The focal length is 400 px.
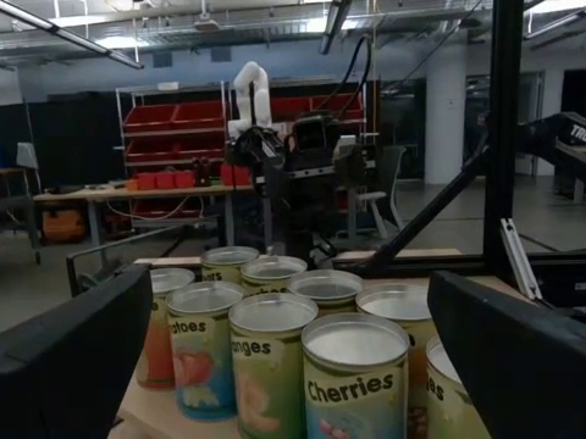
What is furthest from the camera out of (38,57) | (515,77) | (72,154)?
(38,57)

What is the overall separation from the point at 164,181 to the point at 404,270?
2.607m

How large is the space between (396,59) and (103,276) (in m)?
4.424

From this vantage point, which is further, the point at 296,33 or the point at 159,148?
the point at 296,33

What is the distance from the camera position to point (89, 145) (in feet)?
13.476

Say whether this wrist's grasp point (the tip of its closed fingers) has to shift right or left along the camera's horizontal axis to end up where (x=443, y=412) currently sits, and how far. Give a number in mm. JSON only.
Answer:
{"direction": "right", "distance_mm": 79}

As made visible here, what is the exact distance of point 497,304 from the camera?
8.7 centimetres

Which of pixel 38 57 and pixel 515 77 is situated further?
pixel 38 57

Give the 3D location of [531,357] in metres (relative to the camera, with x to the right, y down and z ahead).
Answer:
(0.045, 0.026, 0.077)

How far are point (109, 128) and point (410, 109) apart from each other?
3.773m

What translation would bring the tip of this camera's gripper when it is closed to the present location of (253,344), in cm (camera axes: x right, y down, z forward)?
(-2.9, 6.6, 16.0)

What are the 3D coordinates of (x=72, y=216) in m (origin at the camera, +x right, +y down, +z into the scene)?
(-2.385, -0.034, 4.098)

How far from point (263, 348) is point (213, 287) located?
0.309 ft

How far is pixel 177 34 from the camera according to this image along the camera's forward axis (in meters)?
4.857

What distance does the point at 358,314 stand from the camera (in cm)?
27.9

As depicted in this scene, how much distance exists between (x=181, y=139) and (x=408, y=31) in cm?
332.3

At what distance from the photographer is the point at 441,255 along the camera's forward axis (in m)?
0.821

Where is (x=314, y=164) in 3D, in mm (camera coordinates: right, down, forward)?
(30, -81, 579)

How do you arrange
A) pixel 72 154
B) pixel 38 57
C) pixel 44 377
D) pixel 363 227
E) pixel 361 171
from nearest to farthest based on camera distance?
pixel 44 377 → pixel 361 171 → pixel 363 227 → pixel 72 154 → pixel 38 57

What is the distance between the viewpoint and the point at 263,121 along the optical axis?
248.8 cm

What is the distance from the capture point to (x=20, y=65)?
193.53 inches

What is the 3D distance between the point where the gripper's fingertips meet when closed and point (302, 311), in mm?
189

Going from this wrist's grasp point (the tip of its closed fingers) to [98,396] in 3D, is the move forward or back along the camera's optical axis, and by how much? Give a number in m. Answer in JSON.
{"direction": "back", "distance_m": 0.036}

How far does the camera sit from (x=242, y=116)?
2.582 meters

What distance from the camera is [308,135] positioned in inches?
23.47

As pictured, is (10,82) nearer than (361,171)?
No

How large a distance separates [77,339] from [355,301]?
10.34 inches
